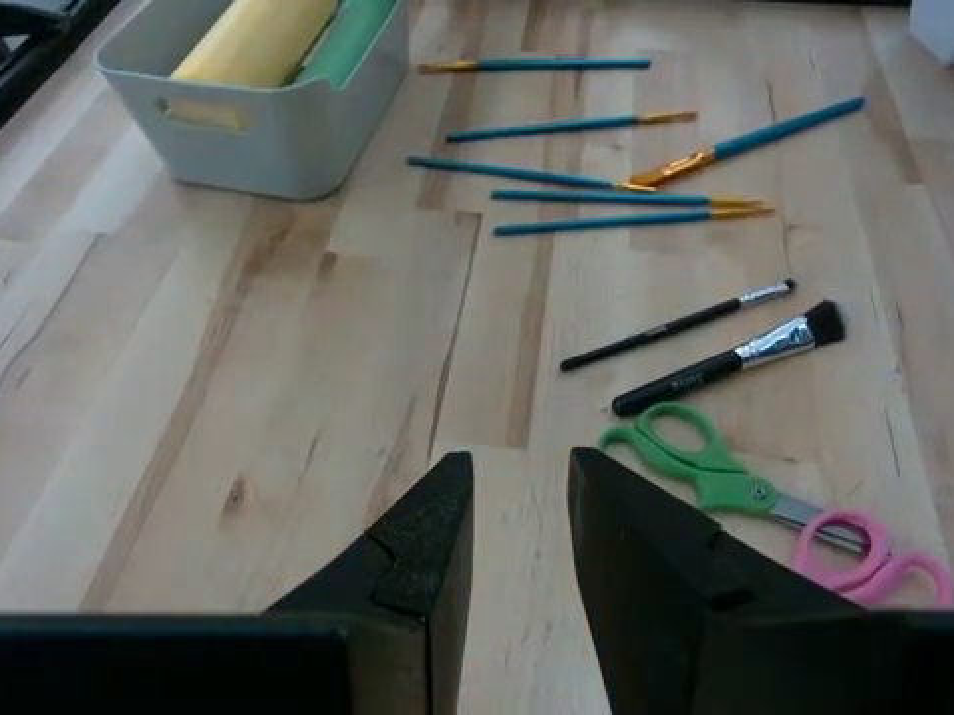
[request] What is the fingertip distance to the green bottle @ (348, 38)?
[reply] 15.5 in
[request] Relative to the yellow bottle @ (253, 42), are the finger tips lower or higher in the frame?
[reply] Lower
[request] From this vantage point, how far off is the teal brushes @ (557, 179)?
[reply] 16.0 in
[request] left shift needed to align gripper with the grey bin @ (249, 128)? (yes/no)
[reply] Yes
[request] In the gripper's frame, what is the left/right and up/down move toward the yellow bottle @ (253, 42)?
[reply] Left: 5.3 in, up: 4.1 in
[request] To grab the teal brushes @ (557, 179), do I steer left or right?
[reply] Right
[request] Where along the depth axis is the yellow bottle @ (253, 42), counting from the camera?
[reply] 14.8 in
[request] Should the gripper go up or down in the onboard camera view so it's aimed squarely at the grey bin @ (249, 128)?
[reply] Up
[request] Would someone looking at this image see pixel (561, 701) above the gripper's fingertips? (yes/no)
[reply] No
